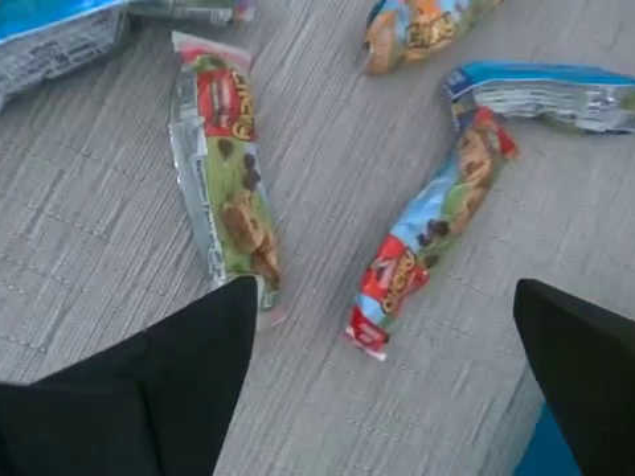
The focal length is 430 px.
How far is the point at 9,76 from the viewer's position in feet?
0.56

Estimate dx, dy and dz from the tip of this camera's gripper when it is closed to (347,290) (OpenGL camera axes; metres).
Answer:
(-0.002, -0.008, -0.106)

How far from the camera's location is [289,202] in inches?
8.24

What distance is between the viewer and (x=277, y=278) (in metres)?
0.19

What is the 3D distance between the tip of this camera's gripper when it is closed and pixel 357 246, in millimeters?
107

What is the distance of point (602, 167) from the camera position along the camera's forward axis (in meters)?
0.24

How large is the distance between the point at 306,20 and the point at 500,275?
0.17 m

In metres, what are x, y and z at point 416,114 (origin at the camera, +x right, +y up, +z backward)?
(0.052, 0.064, -0.220)

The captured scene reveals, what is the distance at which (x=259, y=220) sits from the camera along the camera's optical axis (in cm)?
19.3

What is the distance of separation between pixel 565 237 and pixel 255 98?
18.5 cm

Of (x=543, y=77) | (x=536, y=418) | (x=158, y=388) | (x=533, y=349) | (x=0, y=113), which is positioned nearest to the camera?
(x=158, y=388)

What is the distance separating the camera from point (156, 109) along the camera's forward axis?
0.20 m

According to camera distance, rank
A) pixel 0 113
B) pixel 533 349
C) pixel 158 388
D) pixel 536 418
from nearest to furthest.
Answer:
1. pixel 158 388
2. pixel 533 349
3. pixel 0 113
4. pixel 536 418

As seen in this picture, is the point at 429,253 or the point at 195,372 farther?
the point at 429,253

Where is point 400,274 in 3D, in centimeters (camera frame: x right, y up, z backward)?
(3.9, -1.7, -19.9)

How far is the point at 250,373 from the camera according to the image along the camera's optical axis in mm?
206

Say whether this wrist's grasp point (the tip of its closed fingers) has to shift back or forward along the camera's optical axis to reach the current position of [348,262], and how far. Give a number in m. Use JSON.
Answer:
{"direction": "forward", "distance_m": 0.106}

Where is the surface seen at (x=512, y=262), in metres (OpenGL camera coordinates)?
(0.107, -0.013, -0.229)

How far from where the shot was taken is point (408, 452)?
0.22 meters

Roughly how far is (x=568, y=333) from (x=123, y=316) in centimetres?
17.9

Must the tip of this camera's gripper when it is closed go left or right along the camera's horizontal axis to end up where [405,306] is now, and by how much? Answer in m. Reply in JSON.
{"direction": "right", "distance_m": 0.029}

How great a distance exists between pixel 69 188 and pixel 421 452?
211mm

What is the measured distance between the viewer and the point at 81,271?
0.19 m

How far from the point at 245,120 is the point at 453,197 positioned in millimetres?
102

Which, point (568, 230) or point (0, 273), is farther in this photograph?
point (568, 230)

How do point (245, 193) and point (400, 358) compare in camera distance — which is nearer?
point (245, 193)

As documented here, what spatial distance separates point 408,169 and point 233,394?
0.514 ft
